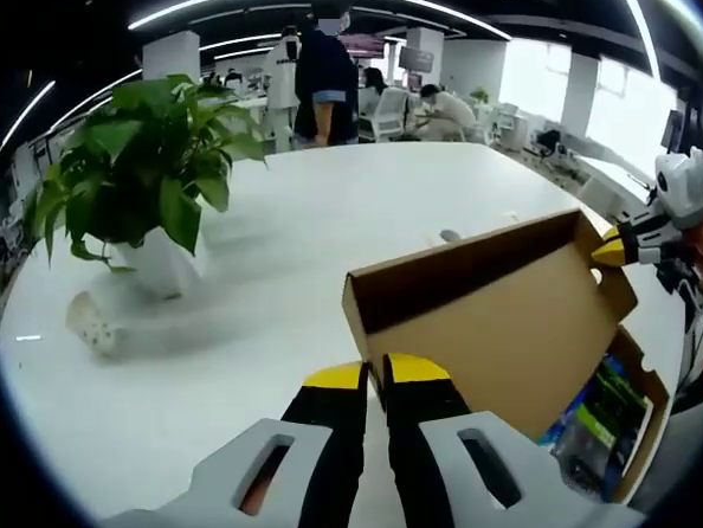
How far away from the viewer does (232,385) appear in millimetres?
237

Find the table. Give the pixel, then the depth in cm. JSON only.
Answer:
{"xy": [311, 234], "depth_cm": 43.9}

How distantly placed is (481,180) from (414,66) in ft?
11.23

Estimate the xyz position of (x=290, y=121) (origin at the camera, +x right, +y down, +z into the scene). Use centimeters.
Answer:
(-52.7, -117.0, 180.4)

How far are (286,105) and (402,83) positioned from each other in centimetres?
223.9

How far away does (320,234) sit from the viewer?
43.7cm

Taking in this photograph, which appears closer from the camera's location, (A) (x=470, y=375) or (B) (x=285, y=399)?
(A) (x=470, y=375)

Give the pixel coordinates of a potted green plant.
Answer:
[134, 175]

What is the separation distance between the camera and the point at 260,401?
0.23 metres

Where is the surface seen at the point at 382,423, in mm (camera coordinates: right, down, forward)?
(28, 158, 211)

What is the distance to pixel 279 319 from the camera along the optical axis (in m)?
0.31

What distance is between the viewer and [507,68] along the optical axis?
11.087 feet

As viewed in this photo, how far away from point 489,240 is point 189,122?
33.8 centimetres

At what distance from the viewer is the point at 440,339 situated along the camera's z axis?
15.0 centimetres

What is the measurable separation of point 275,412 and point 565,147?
5066 mm

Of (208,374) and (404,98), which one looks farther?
(404,98)

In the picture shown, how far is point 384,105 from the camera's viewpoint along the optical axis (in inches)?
89.23

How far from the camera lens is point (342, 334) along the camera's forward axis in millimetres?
293

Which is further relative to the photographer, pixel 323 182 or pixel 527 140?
pixel 527 140
